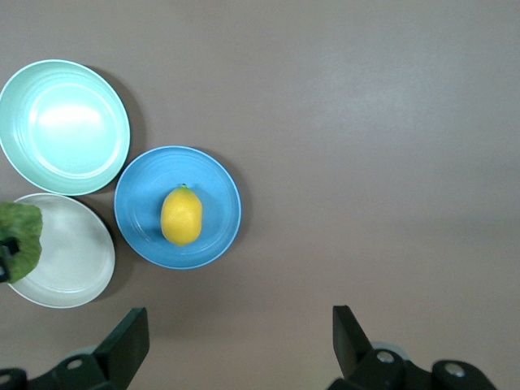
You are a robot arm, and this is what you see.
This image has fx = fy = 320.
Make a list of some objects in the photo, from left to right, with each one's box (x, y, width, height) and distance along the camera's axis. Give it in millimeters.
- mint green plate: [0, 59, 130, 137], 482 mm
- white plate: [10, 193, 105, 115], 529 mm
- blue plate: [115, 145, 126, 124], 497 mm
- yellow lemon: [161, 184, 41, 62], 448 mm

